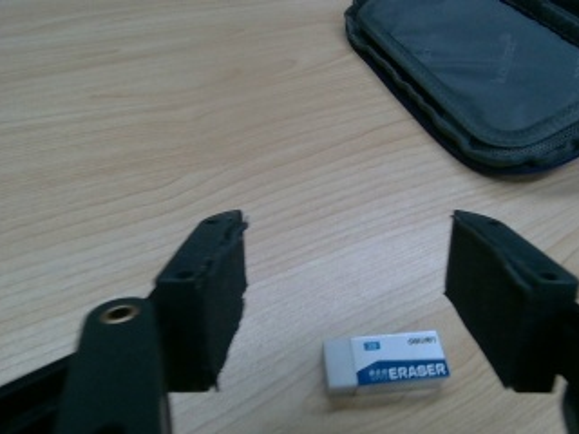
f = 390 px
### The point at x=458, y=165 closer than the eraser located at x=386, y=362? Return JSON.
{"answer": false}

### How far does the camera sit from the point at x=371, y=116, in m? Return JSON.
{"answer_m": 0.250}

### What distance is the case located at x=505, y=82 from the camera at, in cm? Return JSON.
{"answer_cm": 25.1}

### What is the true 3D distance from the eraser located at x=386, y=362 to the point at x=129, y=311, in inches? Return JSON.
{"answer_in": 3.8}

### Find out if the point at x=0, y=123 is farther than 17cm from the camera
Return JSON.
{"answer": true}

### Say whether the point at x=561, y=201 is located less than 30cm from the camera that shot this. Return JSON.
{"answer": true}

